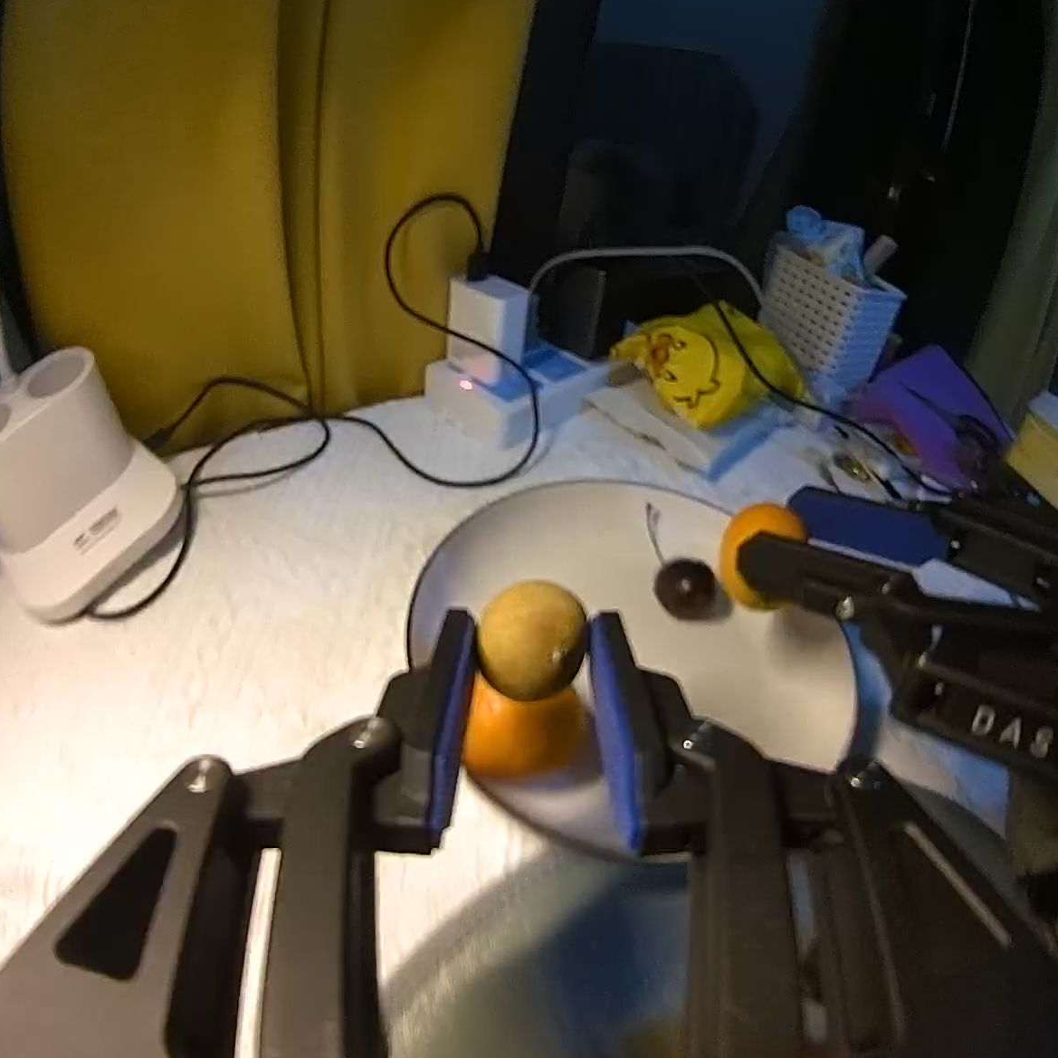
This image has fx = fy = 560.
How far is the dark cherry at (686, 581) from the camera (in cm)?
23.9
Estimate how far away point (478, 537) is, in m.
0.230
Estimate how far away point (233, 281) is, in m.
0.237
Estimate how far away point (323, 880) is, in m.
0.049
